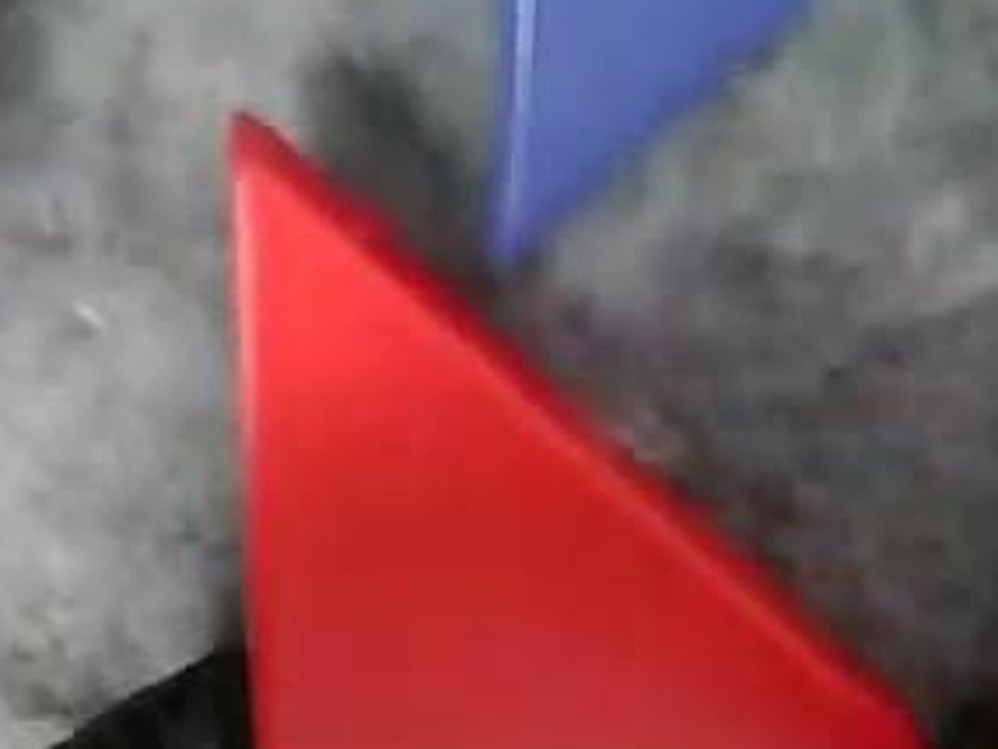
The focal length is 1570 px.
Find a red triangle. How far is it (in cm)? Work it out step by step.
Position in the image: (558, 743)
Edges: (254, 685), (838, 655)
Span in the image = √((838 - 254)² + (685 - 655)²) = 585 px
Actual span ≈ 3.8 cm
Depth = focal length · actual span / span in the image = 1570 · 3.8 / 585 = 10.2 cm
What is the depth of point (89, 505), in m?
0.109
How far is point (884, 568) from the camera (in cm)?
10.6
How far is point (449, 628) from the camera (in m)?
0.100
